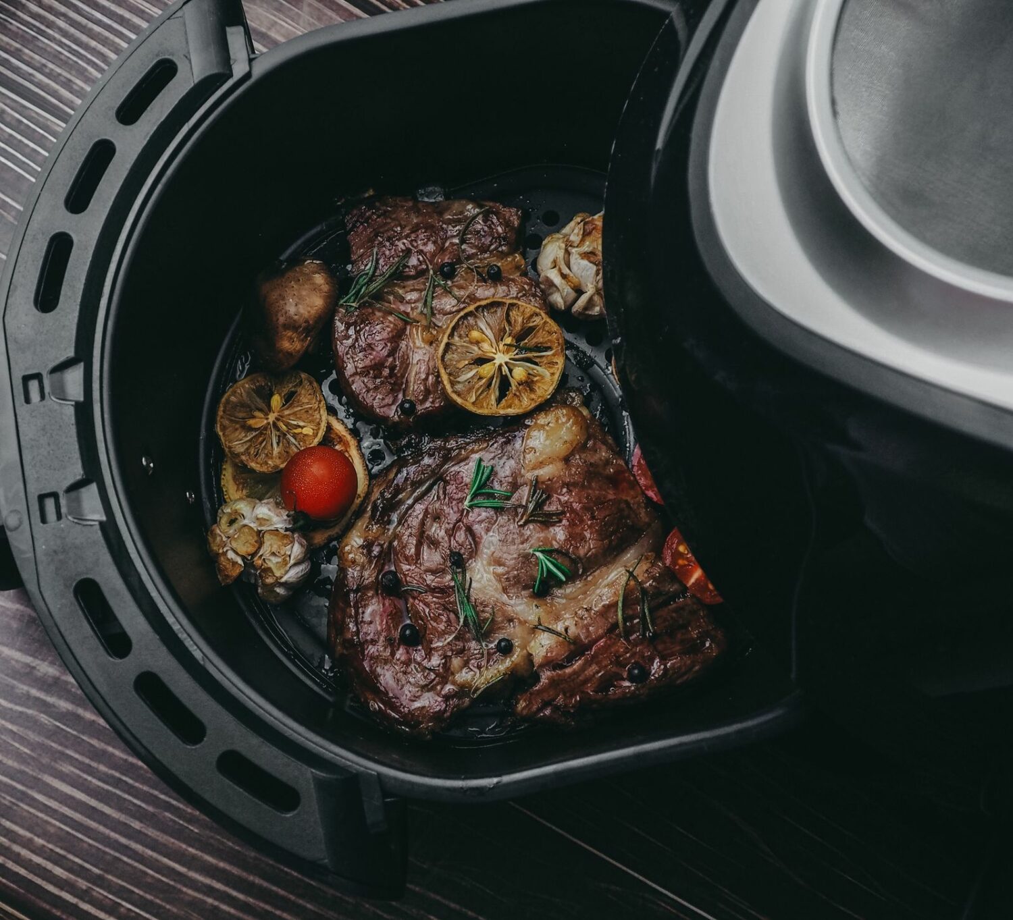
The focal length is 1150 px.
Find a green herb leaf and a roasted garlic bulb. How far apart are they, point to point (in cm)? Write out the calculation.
Green herb leaf: at (643, 605), depth ~ 42.4 cm
Roasted garlic bulb: at (573, 267), depth ~ 45.1 cm
Offset in the image plane ~ 13.1 cm
Depth offset = 45.1 - 42.4 = 2.7 cm
Distance = sqrt(offset in the image plane**2 + depth offset**2) = sqrt(13.1**2 + 2.7**2) = 13.4 cm
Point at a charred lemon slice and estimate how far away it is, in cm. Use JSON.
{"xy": [273, 482], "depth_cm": 45.4}
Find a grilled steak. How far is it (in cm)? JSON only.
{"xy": [504, 581], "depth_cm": 42.6}
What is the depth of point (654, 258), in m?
0.28
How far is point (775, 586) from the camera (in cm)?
29.2
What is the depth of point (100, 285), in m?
0.38
